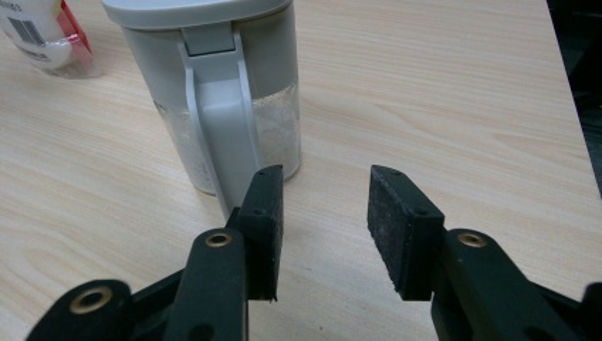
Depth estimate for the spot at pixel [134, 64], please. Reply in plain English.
The z-distance from the camera to the spot at pixel [134, 64] is 0.298 metres.

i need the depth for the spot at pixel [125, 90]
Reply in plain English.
In camera coordinates, the spot at pixel [125, 90] has a depth of 0.270 metres.

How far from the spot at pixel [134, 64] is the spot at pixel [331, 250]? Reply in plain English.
The vector from the spot at pixel [331, 250] to the spot at pixel [134, 64] has a length of 0.266 metres.

